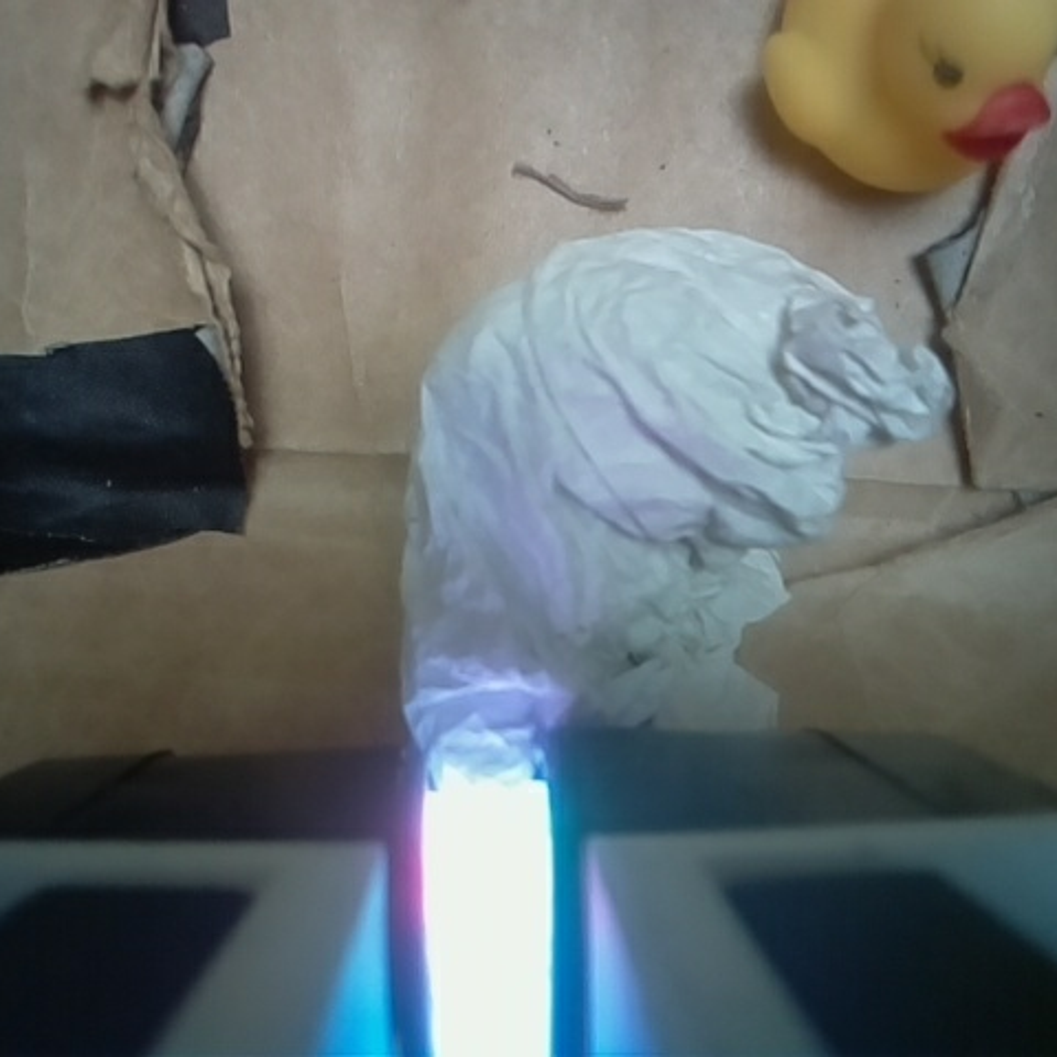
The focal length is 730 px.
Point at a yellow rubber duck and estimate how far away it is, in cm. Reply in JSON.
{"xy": [917, 84], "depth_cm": 6.9}
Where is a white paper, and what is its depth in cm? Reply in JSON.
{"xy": [648, 472], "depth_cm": 7.4}
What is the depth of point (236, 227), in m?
0.090
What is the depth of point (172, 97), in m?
0.083
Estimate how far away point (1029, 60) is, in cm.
6.2
